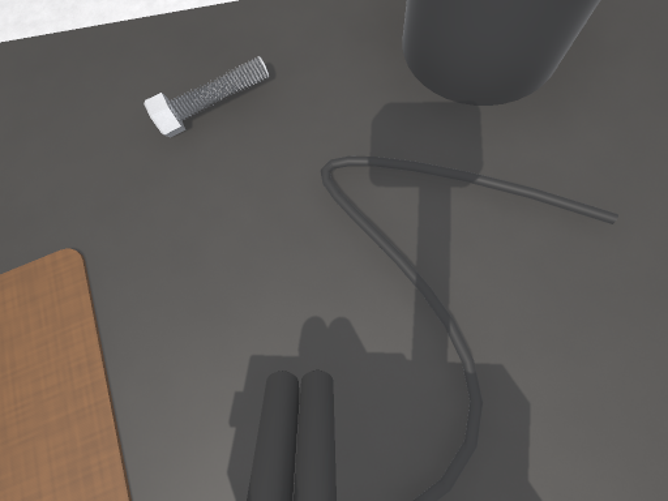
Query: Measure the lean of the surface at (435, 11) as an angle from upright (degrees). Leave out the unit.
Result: 0
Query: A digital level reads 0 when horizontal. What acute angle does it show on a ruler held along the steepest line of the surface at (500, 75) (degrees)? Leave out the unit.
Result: 90
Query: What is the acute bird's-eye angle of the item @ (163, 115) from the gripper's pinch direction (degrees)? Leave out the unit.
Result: 27
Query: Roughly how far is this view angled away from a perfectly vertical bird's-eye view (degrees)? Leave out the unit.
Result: 18
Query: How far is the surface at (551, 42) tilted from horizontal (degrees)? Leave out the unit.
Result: 90
